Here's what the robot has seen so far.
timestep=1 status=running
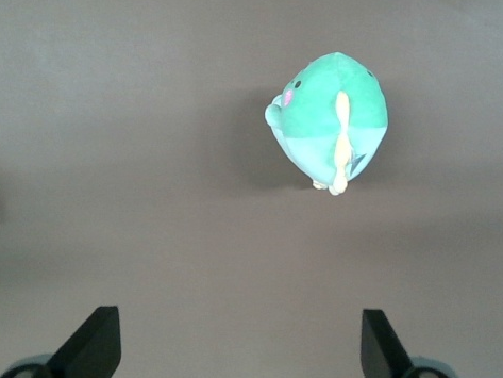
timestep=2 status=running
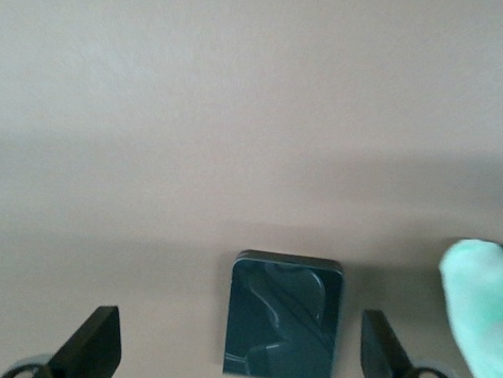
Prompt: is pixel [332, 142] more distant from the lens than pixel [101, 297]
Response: no

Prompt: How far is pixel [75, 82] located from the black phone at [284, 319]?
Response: 0.200 metres

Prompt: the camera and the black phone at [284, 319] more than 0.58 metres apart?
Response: no

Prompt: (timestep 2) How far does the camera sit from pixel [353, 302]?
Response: 0.264 metres

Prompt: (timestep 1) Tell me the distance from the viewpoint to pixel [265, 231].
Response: 0.564 metres

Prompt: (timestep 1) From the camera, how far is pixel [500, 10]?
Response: 0.492 metres

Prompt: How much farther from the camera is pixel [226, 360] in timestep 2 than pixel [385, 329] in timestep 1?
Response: 0.141 metres

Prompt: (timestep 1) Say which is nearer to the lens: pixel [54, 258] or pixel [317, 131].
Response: pixel [317, 131]

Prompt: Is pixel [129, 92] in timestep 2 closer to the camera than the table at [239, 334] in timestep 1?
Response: yes

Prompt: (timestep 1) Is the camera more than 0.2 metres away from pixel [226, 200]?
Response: yes

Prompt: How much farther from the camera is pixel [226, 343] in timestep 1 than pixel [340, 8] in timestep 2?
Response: 0.366 metres

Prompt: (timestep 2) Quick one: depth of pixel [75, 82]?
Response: 0.265 metres

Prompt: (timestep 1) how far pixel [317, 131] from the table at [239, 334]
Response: 0.352 metres

